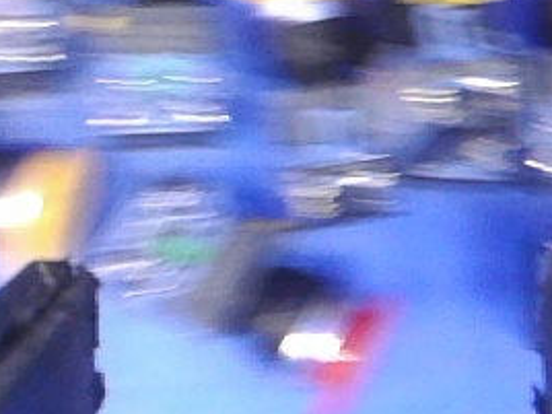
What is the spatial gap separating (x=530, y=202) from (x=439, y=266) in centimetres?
3.3

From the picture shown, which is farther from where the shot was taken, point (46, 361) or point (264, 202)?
point (264, 202)

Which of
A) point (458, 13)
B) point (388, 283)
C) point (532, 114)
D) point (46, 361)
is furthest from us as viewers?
point (388, 283)

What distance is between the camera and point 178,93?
0.279 metres

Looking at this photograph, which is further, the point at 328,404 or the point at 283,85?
the point at 328,404

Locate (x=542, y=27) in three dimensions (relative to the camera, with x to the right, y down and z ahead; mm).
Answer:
(78, -52, 292)

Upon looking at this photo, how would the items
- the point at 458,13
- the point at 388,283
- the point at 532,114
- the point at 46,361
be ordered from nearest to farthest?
the point at 46,361 → the point at 458,13 → the point at 532,114 → the point at 388,283

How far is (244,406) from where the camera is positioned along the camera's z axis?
1.007ft

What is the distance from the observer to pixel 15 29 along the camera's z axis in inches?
10.94

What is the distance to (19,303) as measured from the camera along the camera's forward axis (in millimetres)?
105

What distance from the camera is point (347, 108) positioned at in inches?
10.79

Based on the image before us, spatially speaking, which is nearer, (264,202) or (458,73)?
(458,73)

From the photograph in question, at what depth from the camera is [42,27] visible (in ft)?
0.915

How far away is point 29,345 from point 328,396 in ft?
0.702

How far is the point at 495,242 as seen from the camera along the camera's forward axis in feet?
1.004

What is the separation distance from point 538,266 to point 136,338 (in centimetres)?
12.2

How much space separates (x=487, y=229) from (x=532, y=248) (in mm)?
14

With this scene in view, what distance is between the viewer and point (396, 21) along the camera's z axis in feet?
0.863

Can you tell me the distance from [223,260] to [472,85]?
0.086 m

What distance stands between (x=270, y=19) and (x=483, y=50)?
6.0 centimetres

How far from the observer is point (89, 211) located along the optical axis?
0.297 m

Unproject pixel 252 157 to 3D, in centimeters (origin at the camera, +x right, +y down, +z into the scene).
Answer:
(-0.7, -1.4, 29.6)

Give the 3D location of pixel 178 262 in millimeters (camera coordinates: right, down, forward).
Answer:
(-28, 16, 296)
